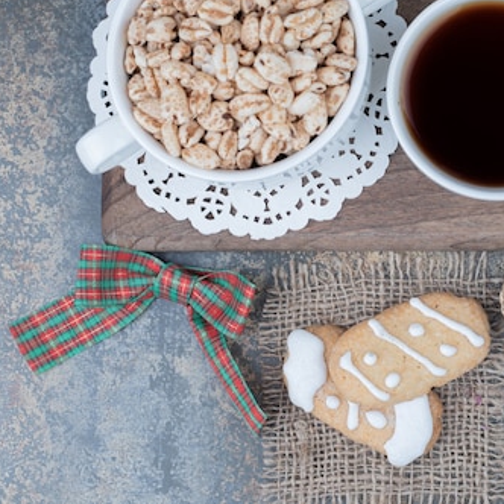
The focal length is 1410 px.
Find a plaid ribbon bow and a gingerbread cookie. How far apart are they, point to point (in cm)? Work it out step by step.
Plaid ribbon bow: at (126, 299), depth ≈ 67.7 cm
Gingerbread cookie: at (409, 349), depth ≈ 66.3 cm
Difference in the image plane ≈ 13.7 cm
Depth difference = 67.7 − 66.3 = 1.4 cm
Distance = √(difference in the image plane² + depth difference²) = √(13.7² + 1.4²) = 13.8 cm
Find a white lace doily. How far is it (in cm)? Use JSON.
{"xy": [293, 193], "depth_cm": 64.2}
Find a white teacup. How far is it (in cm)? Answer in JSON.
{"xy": [289, 167], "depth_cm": 57.9}
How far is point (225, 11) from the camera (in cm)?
57.6
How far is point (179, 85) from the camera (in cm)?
57.8
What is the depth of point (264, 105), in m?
0.574
